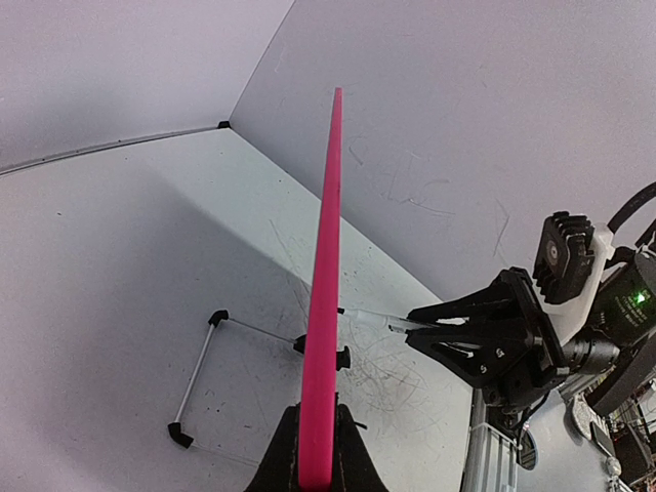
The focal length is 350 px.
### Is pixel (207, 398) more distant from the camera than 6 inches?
Yes.

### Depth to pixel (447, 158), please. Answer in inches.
24.6 inches or so.

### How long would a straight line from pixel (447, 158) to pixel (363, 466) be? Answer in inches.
About 25.3 inches apart.

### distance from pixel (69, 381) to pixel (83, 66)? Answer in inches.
Straight line: 15.8 inches.

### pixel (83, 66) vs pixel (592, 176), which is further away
Probably pixel (592, 176).

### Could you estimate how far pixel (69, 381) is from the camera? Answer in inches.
Around 9.1 inches.

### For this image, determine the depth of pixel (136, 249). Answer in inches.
Roughly 14.9 inches.

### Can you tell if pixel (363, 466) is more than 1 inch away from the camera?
Yes.

